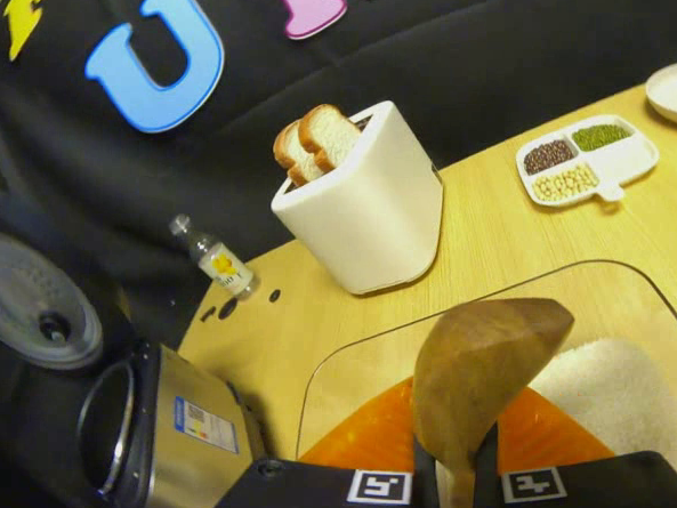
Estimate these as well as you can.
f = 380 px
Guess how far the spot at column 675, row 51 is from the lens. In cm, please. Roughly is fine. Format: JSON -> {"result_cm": 37}
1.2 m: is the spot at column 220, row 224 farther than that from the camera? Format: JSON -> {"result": false}
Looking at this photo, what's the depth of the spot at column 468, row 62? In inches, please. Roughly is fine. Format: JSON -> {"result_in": 19}
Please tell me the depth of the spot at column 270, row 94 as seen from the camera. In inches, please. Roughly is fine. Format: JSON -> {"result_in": 23}
